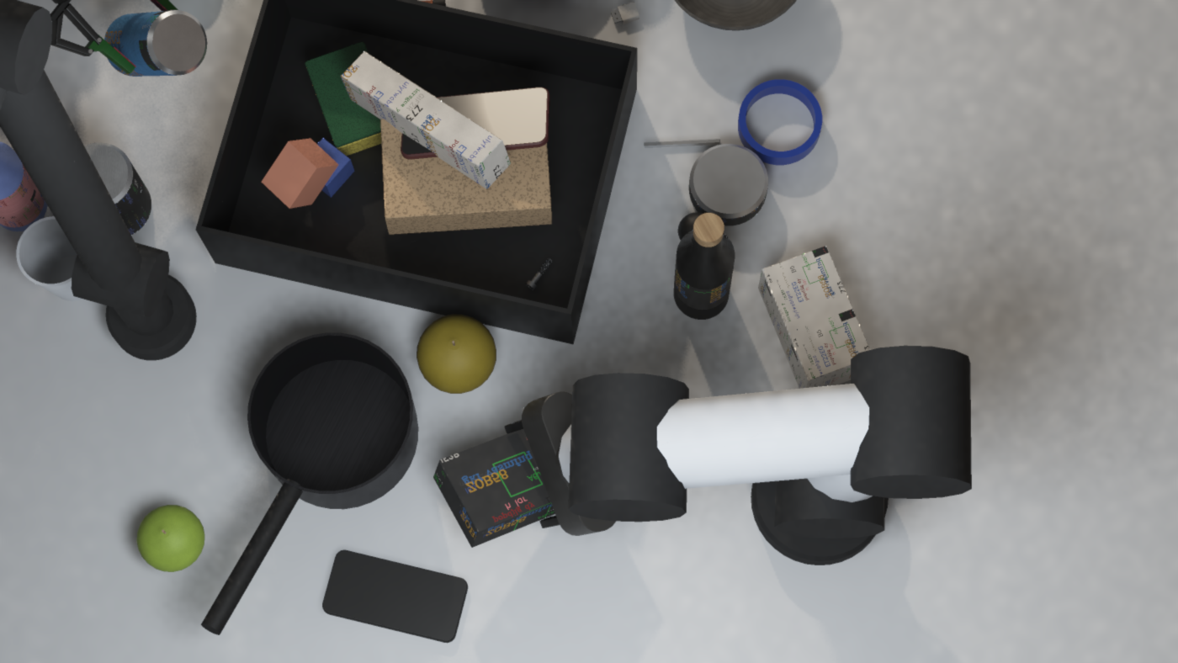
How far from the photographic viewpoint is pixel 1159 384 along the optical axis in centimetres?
246.4

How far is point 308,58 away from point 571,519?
2.146 feet

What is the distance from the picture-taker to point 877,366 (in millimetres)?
2058

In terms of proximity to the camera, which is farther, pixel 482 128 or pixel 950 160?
pixel 950 160

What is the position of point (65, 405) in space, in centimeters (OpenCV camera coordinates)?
(-55.9, 7.9, 247.5)

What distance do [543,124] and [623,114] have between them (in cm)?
9.2

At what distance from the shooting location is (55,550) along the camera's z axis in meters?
2.434

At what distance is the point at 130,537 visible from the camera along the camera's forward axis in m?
2.436

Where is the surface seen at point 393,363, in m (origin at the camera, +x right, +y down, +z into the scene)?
(-0.201, 0.033, 2.384)

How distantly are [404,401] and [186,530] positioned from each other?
267 mm

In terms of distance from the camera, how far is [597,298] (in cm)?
249.8

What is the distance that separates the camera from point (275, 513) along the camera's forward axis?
7.670 feet

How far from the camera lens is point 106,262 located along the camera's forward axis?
87.60 inches

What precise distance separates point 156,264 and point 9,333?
0.278 metres

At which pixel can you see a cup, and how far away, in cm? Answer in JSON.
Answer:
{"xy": [47, 257], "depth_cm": 249.1}

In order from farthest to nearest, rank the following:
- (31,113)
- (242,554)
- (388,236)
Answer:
(388,236)
(242,554)
(31,113)

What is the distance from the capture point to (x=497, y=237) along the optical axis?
2514 millimetres

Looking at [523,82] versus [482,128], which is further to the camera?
[523,82]

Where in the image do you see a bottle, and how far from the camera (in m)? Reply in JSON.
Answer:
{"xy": [703, 268], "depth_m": 2.336}
